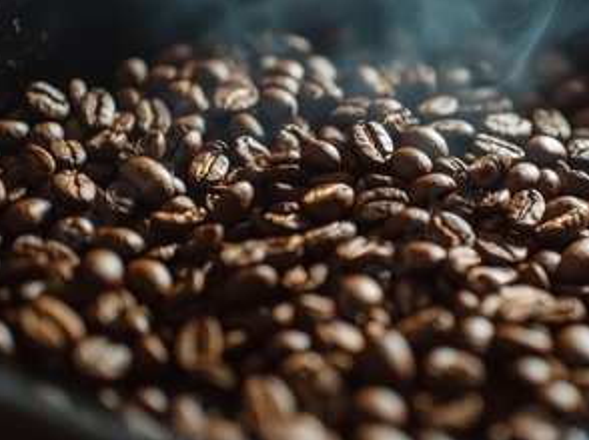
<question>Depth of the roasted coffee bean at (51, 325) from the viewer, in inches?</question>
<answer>10</answer>
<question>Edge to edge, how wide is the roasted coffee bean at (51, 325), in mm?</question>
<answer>9</answer>
